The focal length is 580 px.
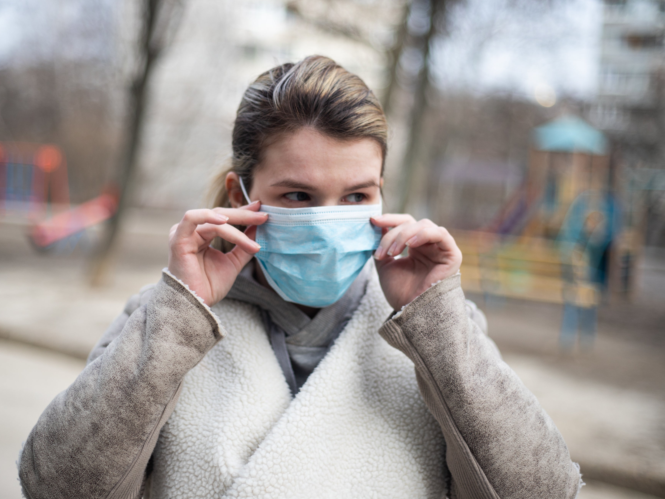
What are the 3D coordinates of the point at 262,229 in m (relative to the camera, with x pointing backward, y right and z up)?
(-1.50, -0.18, 0.05)

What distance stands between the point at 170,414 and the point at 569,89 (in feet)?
63.5

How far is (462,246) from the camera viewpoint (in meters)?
9.34

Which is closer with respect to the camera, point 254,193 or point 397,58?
point 254,193

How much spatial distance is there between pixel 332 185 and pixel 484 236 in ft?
37.1

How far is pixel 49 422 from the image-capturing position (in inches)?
50.6

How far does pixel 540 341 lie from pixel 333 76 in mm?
6454

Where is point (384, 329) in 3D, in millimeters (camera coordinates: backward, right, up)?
(-1358, 121, -187)

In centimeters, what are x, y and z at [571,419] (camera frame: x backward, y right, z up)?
(-460, 185, -132)

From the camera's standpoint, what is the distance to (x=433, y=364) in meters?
1.30

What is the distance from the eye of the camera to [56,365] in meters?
5.57

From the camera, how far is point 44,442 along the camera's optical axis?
1281mm

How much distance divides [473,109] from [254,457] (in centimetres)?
1940

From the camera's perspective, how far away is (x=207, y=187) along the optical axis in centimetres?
181

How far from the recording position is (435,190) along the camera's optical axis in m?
24.6

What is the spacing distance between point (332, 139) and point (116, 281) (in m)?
8.33

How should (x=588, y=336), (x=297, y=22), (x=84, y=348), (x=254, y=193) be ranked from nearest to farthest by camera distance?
(x=254, y=193), (x=84, y=348), (x=588, y=336), (x=297, y=22)

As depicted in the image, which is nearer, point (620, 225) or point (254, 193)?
point (254, 193)

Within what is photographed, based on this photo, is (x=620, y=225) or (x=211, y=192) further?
(x=620, y=225)

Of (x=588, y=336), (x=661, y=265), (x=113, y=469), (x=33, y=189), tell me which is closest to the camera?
(x=113, y=469)

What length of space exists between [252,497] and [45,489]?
475mm

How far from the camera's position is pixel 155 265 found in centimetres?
1091

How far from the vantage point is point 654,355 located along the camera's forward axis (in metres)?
7.04
